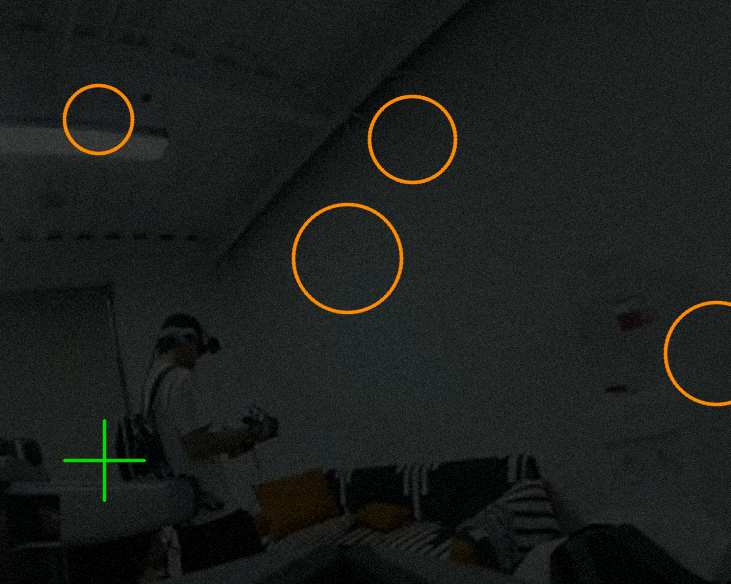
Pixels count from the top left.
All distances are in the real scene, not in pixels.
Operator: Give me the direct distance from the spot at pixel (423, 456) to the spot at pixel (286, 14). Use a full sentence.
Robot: The vector from the spot at pixel (423, 456) to the spot at pixel (286, 14) has a length of 240 centimetres.
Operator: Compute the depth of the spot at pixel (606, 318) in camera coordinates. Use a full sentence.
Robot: The spot at pixel (606, 318) has a depth from the camera of 118 centimetres.
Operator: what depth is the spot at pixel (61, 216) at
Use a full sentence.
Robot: The distance between the lens and the spot at pixel (61, 216) is 249 centimetres.
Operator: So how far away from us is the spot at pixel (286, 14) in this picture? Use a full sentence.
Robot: The distance from the camera to the spot at pixel (286, 14) is 175 centimetres.
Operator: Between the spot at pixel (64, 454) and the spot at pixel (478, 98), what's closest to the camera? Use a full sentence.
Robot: Between the spot at pixel (64, 454) and the spot at pixel (478, 98), the one more in the foreground is the spot at pixel (478, 98).
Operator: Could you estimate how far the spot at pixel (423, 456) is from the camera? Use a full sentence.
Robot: The estimated depth of the spot at pixel (423, 456) from the camera is 206 centimetres.
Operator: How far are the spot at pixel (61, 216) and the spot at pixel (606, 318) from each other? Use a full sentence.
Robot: The straight-line distance between the spot at pixel (61, 216) and the spot at pixel (606, 318) is 337 centimetres.
